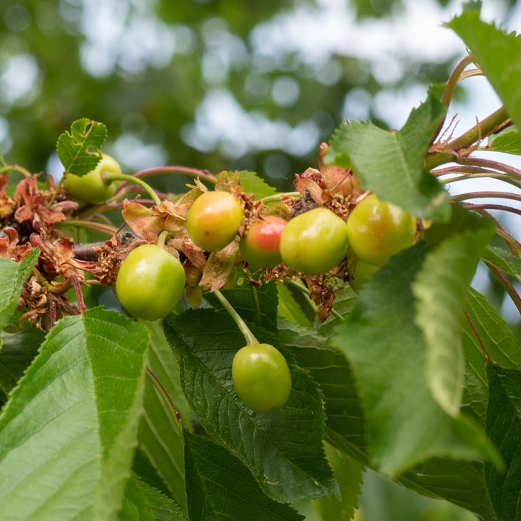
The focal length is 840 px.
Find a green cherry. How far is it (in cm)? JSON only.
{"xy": [150, 282], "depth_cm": 17.0}
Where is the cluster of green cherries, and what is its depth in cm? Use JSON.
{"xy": [259, 253], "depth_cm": 17.6}
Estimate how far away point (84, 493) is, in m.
0.139
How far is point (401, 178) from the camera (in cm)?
14.7
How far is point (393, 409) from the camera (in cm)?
13.1
